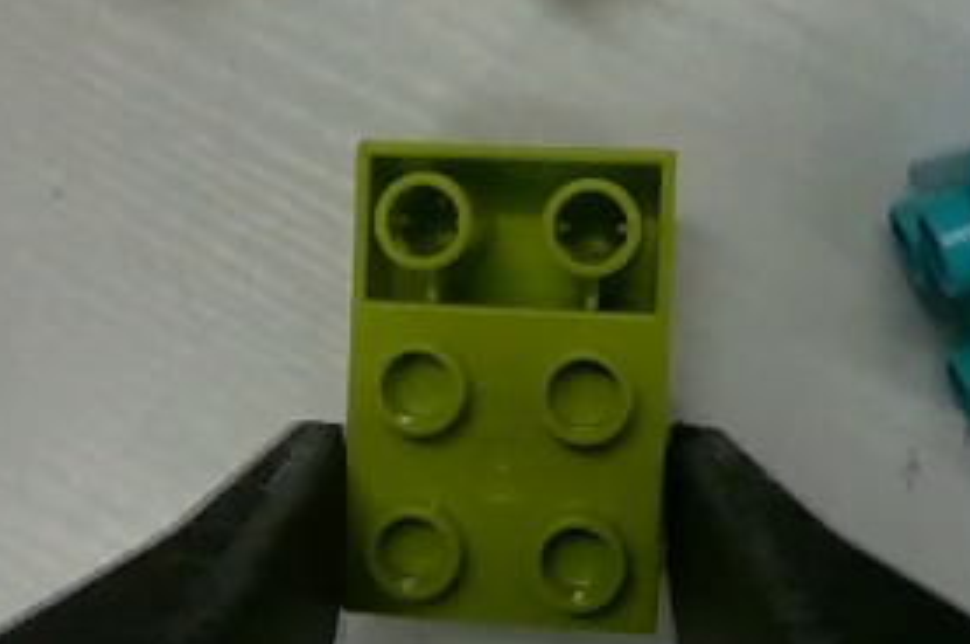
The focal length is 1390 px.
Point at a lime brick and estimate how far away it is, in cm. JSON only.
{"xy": [509, 267], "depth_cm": 14.1}
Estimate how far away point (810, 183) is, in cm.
14.8
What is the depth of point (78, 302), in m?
0.158
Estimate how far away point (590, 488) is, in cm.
13.3
